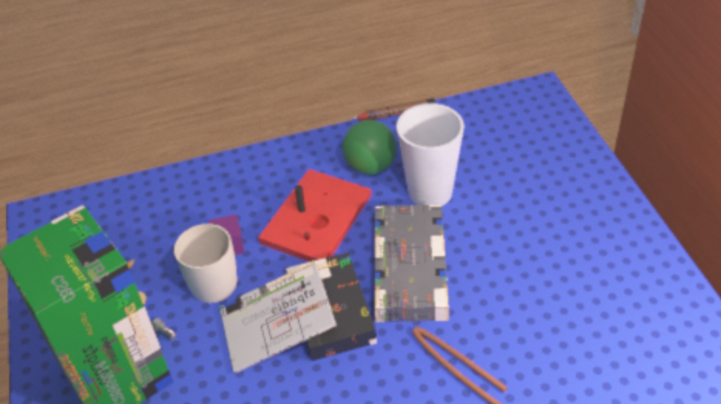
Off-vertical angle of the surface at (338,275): 90°
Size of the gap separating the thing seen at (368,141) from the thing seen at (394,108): 5.0 cm
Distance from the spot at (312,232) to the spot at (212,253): 11.5 cm
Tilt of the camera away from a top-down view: 42°
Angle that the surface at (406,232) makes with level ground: 0°
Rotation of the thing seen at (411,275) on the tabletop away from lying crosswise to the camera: 89°
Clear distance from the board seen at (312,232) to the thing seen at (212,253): 4.4 cm
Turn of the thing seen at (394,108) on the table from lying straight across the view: 13°
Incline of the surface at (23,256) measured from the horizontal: 0°
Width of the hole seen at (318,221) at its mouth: 2.3 cm
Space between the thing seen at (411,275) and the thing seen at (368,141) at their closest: 5.7 cm
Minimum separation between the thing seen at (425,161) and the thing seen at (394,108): 11.2 cm
